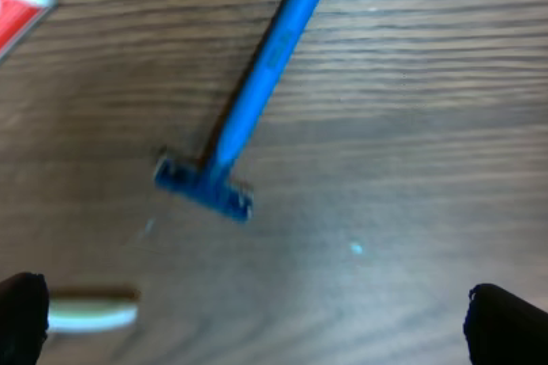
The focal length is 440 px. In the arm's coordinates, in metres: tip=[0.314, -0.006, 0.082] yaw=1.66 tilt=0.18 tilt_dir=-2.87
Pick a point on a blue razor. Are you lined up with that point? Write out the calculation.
Blue razor: at (204, 185)
Spot straight below the gripper: (260, 164)
Error right in the picture ≈ -0.021 m
Error up in the picture ≈ -0.004 m
Picture right, in the arm's axes = (cos(yaw), sin(yaw)) = (cos(1.66), sin(1.66)) = (-0.089, 0.996)
Picture up, in the arm's axes = (-sin(yaw), cos(yaw)) = (-0.996, -0.089)
Move = error right * picture right + error up * picture up = -0.021 * (-0.089, 0.996) + (-0.004) * (-0.996, -0.089) = (0.006, -0.021) m
New position = tip + move = (0.314, -0.006) + (0.006, -0.021) = (0.320, -0.027) m
Distance to move = sqrt(0.006^2 + (-0.021)^2) = 0.022 m
Lined up (within 0.02 m)? 0.022 >= 0.02, so no
